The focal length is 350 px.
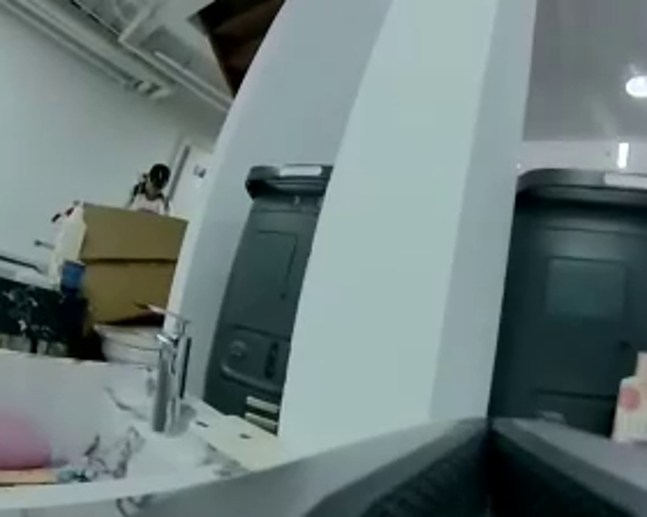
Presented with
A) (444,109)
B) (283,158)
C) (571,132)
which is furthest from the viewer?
(571,132)

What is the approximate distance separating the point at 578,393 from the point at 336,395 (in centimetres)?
42.3

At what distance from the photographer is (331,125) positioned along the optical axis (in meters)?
1.338

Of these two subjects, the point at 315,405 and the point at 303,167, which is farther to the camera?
the point at 303,167

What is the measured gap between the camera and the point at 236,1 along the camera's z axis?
2.299 m

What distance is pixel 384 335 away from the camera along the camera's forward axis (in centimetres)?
39.9

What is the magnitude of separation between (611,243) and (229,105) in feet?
12.424

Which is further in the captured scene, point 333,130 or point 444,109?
point 333,130

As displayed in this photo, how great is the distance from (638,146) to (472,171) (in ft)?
24.728

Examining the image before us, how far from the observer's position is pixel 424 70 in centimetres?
46.3

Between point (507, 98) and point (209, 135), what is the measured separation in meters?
4.224

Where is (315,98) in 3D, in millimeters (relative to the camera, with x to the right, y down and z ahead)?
(-61, -614, 1331)

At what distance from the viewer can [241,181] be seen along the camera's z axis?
1.257m

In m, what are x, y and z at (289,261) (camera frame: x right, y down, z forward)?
(-0.085, 0.009, 0.931)

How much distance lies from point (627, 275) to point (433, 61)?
20.21 inches

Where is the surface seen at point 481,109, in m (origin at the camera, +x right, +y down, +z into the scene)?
(0.192, -0.199, 0.397)

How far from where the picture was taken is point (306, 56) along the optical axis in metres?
1.327

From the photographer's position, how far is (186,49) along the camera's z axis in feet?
9.792

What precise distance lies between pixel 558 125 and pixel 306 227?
24.090 feet

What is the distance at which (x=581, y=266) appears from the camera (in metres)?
0.513

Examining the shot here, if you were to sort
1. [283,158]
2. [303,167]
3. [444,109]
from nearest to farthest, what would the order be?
[444,109], [303,167], [283,158]

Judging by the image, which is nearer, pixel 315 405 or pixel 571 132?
pixel 315 405

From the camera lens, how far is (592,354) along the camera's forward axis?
468 mm
